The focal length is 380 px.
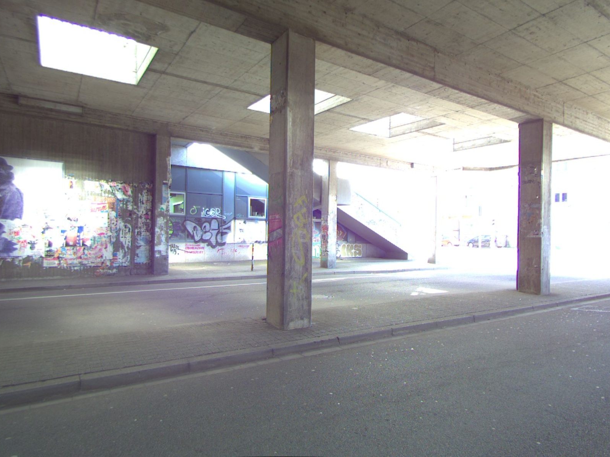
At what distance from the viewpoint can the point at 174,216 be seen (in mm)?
15930

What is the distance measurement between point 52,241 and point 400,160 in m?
14.9

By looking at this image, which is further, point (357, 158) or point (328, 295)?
point (357, 158)

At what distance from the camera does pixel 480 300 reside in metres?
7.69

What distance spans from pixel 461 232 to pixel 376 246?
36536 millimetres

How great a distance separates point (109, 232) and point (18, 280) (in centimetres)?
268

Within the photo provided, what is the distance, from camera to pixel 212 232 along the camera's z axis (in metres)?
16.9

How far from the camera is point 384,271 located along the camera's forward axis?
15066 millimetres

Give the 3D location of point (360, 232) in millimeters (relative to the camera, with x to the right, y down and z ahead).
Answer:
(3100, 198, 21362)

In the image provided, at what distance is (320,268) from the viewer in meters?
14.6

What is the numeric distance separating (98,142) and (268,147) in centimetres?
826

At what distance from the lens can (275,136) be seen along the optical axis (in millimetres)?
5388

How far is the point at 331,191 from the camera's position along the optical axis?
52.9 ft

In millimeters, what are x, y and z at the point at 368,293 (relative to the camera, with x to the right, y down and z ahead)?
(1475, 1474, 8957)

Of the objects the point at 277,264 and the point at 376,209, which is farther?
the point at 376,209

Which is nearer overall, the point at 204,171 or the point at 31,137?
the point at 31,137

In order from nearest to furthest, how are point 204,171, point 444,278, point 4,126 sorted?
1. point 4,126
2. point 444,278
3. point 204,171

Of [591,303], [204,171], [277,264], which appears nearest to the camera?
[277,264]

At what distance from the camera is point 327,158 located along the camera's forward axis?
16009 millimetres

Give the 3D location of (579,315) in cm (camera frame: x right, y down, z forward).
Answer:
(500, 154, 715)

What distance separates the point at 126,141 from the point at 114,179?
3.97ft

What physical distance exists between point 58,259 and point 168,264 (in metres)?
4.42

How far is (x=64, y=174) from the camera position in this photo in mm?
10666
